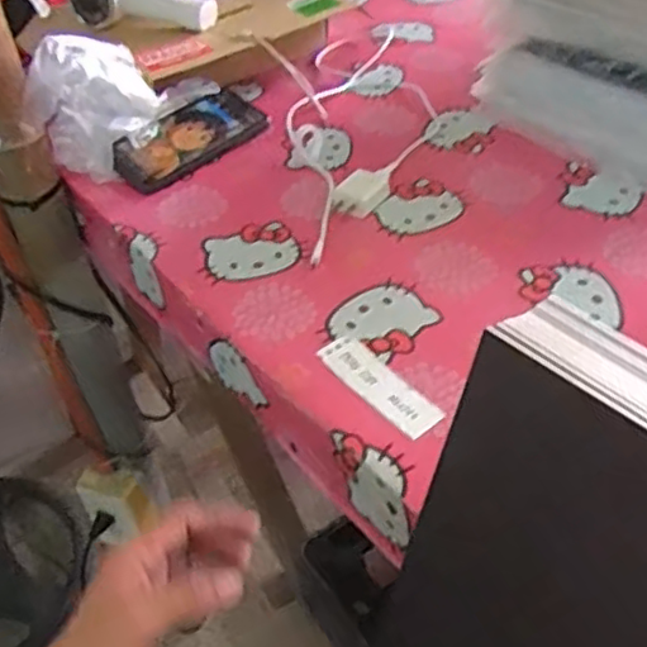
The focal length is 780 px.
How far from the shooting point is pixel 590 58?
70.9 cm

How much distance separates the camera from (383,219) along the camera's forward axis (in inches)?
27.13

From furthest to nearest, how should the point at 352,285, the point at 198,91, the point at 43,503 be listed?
the point at 43,503
the point at 198,91
the point at 352,285

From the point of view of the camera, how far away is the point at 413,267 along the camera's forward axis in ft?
2.08

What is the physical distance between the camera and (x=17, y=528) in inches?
57.35

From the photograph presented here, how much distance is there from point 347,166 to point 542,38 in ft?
0.74

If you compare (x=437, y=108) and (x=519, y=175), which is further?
(x=437, y=108)

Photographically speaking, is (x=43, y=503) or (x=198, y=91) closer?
(x=198, y=91)

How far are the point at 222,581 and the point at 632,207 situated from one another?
48.1 cm

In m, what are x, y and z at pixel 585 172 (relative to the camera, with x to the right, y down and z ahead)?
(0.241, -0.139, 0.712)

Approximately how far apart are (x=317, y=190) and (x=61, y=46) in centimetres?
25.7

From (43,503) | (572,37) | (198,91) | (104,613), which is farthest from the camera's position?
(43,503)

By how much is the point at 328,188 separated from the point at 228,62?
222 mm

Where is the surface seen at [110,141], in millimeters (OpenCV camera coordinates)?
(-205, -176, 755)

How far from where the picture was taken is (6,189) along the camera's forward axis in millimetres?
730

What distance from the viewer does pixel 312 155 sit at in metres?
0.76

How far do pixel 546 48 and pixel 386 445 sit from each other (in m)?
0.45

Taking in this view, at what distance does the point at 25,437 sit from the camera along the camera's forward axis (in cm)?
159.1

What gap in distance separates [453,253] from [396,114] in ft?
0.82

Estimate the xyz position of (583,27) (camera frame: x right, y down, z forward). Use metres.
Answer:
(0.237, -0.271, 0.706)

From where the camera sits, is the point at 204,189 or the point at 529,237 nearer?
the point at 529,237

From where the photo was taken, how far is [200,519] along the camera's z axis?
1.414 feet

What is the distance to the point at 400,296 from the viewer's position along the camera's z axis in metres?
0.61
